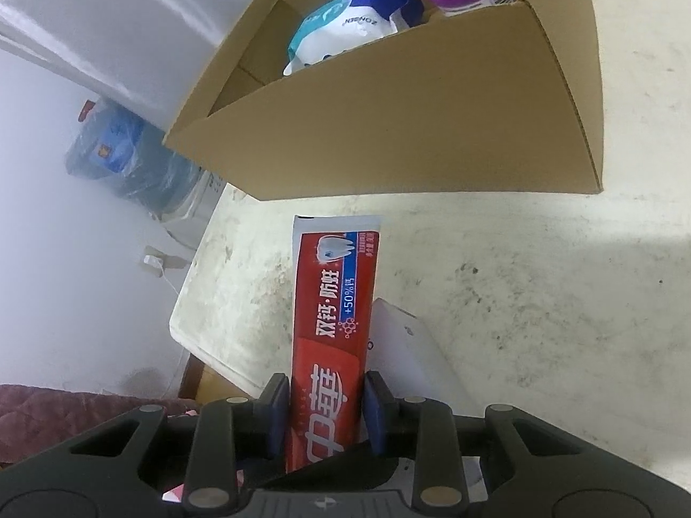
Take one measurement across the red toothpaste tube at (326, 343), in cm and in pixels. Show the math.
True size ≈ 2.3 cm
Endpoints: (293, 342), (367, 345)
Apparent size = √((367 - 293)² + (345 - 342)²) = 74 px
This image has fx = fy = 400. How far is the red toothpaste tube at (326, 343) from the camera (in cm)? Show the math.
Depth = focal length · true size / apparent size = 400 · 2.3 / 74 = 12.4 cm
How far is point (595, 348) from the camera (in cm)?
12.8
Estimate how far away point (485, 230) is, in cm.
18.5
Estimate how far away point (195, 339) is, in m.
0.35
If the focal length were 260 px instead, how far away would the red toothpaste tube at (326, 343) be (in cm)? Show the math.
Depth = focal length · true size / apparent size = 260 · 2.3 / 74 = 8.1 cm
